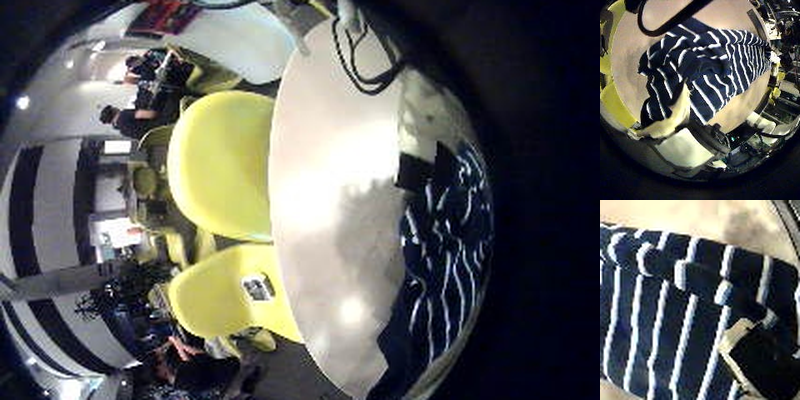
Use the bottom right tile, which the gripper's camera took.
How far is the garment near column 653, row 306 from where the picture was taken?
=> 122 mm.
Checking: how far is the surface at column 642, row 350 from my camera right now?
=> I'd estimate 131 mm.
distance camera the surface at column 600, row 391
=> It's roughly 181 mm from the lens.
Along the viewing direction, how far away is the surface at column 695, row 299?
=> Roughly 85 mm from the viewpoint.
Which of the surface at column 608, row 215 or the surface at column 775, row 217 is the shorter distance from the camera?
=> Should be the surface at column 775, row 217.
